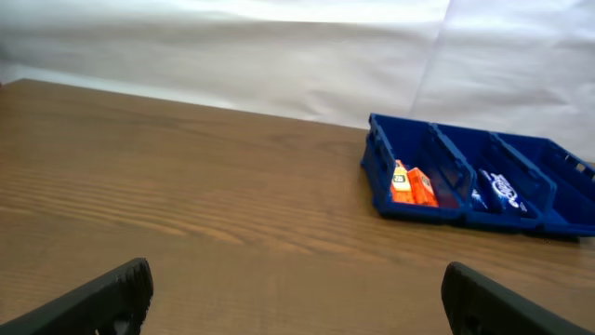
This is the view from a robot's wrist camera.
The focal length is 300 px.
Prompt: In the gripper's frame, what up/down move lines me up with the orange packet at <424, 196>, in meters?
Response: Move the gripper 0.131 m down.

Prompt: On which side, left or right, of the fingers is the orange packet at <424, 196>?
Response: Right!

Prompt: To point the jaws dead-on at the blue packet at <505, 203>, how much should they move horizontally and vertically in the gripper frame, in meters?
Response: It's 0.248 m right and 0.129 m down in the gripper's frame.

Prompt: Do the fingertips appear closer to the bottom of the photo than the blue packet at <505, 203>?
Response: Yes.

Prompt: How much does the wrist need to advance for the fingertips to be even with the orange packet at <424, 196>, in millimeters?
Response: 268 mm or so.

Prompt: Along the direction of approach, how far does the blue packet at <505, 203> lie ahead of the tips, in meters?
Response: That'd be 0.256 m.

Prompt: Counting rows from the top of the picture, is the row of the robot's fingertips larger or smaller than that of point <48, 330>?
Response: The row number is smaller for the robot's fingertips.

